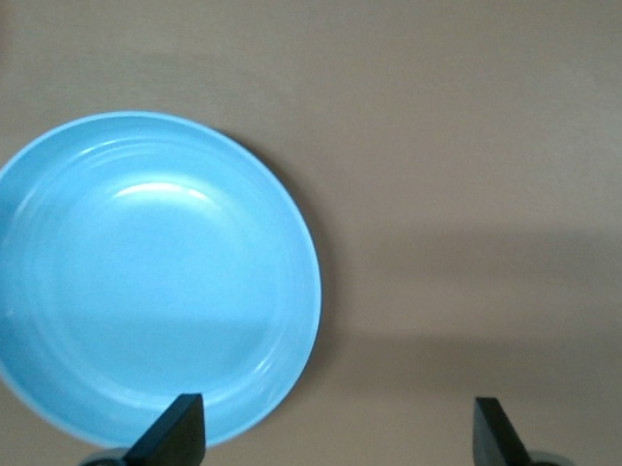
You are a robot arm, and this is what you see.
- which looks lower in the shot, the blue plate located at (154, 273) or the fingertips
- The fingertips.
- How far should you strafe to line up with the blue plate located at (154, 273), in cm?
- Left by 12.0 cm.
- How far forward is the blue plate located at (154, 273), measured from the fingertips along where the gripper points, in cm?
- 11.7 cm.
